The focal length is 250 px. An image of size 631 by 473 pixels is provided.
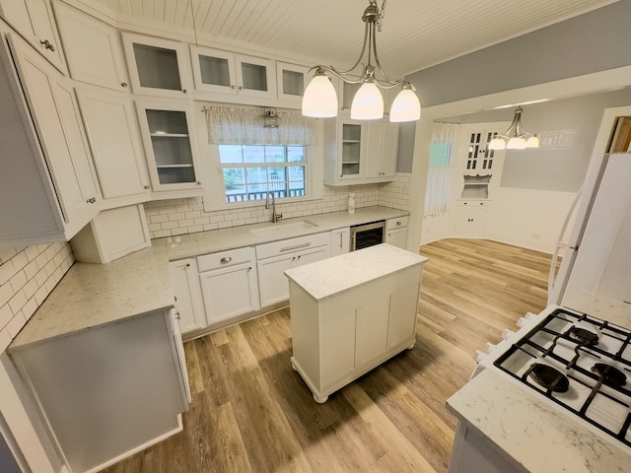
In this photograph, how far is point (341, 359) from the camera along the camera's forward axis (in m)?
1.74

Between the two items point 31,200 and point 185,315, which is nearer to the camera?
point 31,200

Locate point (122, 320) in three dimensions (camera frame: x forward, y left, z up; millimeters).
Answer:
(1271, 977, -427)

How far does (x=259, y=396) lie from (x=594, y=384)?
1.78 m

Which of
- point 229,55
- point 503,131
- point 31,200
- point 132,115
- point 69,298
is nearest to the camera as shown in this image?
point 31,200

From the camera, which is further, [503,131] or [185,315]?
[503,131]

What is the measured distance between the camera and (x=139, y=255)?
204 cm

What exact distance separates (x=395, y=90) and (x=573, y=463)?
3.83m

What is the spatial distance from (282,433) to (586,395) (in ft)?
4.97

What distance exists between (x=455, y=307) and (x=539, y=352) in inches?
84.2

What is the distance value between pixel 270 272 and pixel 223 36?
85.5 inches

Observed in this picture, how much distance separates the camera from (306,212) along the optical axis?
3.29 m

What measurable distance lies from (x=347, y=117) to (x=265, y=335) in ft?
8.61

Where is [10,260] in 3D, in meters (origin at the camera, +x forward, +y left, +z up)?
(1.15, 1.39, -0.11)

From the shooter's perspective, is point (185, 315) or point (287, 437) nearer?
point (287, 437)

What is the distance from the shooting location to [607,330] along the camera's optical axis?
100 cm

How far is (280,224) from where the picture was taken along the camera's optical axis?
2.98 meters

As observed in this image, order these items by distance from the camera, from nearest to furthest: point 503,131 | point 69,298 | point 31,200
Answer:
point 31,200 → point 69,298 → point 503,131

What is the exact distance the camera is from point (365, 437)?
1.54m

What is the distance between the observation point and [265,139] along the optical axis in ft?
8.84

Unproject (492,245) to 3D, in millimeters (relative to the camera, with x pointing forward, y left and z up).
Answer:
(4816, -3397, -180)

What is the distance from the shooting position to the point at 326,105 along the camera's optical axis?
1155 mm

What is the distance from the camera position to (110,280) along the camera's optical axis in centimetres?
163
